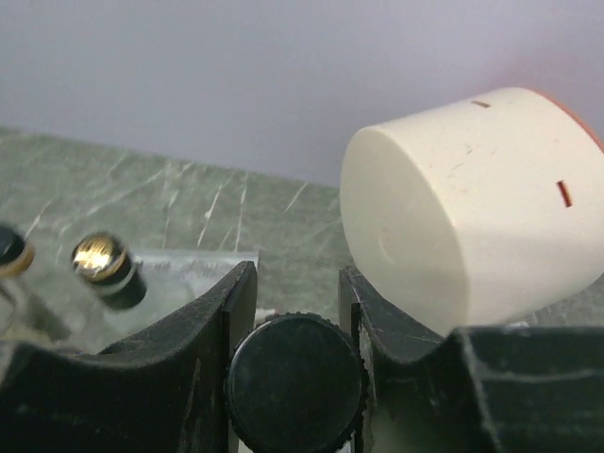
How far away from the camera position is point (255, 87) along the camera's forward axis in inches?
20.23

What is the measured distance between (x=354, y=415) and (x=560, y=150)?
343 mm

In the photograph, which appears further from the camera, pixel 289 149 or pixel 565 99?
pixel 289 149

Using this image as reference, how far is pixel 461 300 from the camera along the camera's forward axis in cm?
31.7

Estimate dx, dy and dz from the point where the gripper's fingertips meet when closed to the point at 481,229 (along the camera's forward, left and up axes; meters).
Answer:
(0.154, -0.136, 0.015)

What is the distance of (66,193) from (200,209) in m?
0.192

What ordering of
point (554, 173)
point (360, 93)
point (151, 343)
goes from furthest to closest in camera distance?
point (360, 93), point (554, 173), point (151, 343)

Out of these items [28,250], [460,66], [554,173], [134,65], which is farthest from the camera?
[134,65]

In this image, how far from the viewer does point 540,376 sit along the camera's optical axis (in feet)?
0.103

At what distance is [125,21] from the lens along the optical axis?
0.479 metres

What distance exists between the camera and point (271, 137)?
0.572m

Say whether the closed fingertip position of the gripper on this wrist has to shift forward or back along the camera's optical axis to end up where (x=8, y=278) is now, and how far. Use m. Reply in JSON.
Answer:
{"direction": "forward", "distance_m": 0.121}

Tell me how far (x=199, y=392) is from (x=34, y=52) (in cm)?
62.4

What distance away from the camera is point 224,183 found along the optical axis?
0.616 metres

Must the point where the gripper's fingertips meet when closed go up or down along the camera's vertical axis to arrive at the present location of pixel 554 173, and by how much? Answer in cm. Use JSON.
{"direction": "up", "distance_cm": 6.2}

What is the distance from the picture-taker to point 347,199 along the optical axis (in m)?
0.482

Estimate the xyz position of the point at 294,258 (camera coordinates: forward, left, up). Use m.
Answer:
(0.553, 0.009, -0.042)

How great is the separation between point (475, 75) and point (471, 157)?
170mm

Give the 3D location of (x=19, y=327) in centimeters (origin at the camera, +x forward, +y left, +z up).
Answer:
(35.9, 24.4, -8.7)

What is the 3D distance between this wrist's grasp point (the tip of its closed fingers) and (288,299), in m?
0.377

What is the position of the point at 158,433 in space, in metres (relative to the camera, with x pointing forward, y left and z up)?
(0.061, 0.021, -0.031)

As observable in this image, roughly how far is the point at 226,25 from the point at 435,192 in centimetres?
31.1

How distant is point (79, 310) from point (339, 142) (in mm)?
388

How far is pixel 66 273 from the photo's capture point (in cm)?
52.2

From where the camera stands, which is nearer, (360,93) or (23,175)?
(360,93)

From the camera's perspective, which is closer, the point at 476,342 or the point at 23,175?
the point at 476,342

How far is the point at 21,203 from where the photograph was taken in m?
0.576
